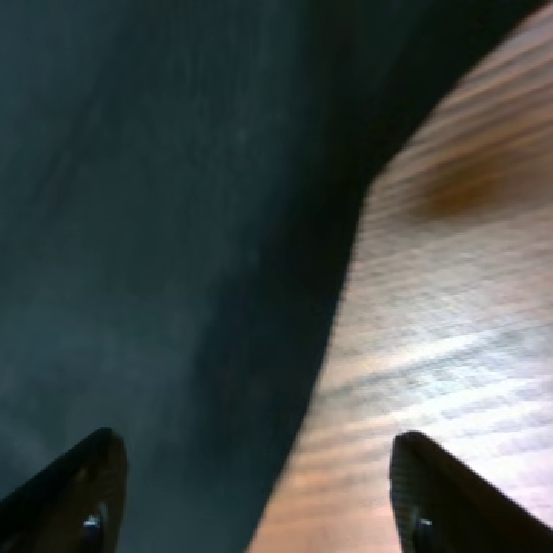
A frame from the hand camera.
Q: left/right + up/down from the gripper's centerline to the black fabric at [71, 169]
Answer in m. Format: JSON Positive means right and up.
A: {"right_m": -0.060, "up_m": 0.035}
